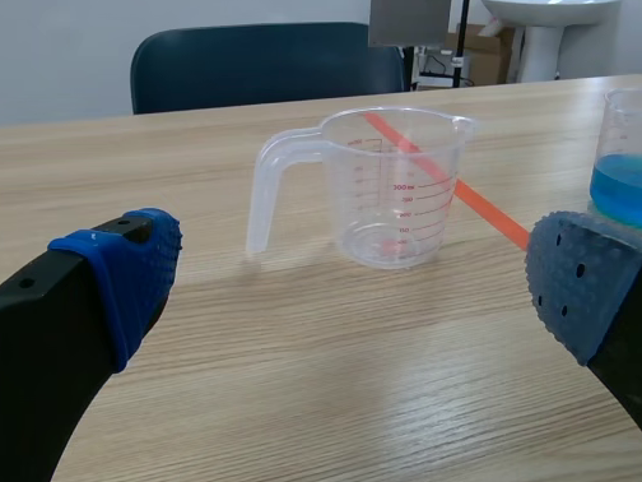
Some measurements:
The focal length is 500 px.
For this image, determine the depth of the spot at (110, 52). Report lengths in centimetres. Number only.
102.5
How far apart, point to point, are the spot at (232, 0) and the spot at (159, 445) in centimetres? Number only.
119.6
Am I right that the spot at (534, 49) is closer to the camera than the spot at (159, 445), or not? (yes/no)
no
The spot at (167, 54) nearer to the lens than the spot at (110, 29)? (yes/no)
yes
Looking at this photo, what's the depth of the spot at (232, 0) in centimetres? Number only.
120.0
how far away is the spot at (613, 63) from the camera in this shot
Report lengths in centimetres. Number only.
237.0
